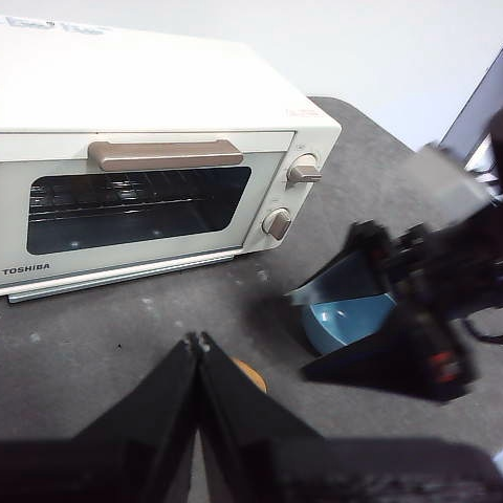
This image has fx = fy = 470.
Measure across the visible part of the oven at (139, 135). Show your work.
Physical size ≈ 27.1 cm
Edges: (134, 30), (146, 274)
Size in pixels = √((146 - 134)² + (274 - 30)²) = 244 px
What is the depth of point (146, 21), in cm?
81.7
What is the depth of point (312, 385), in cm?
50.0
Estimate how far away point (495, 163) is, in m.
0.303
